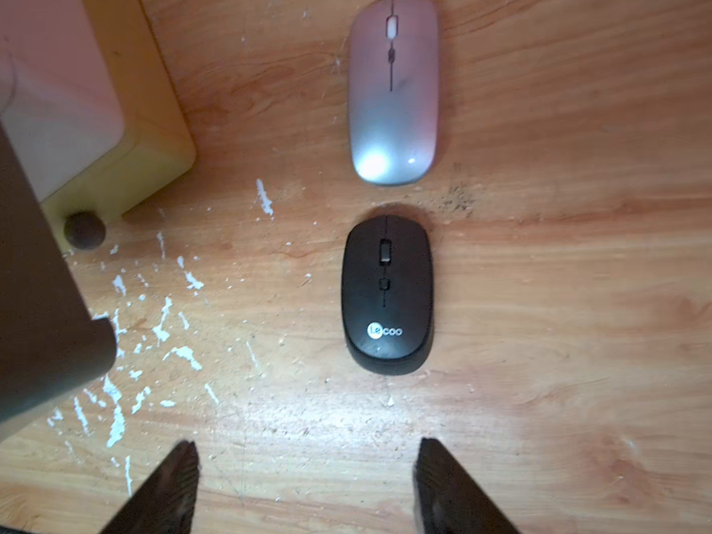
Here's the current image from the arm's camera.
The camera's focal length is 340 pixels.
Prompt: How wide is the black mouse at (388, 268) from the gripper's point of view? Tell me briefly.
Response: Something like 0.057 metres.

Prompt: So how far away from us is the grey mouse at (395, 35) in this picture? Tell me briefly.
Response: Around 0.208 metres.

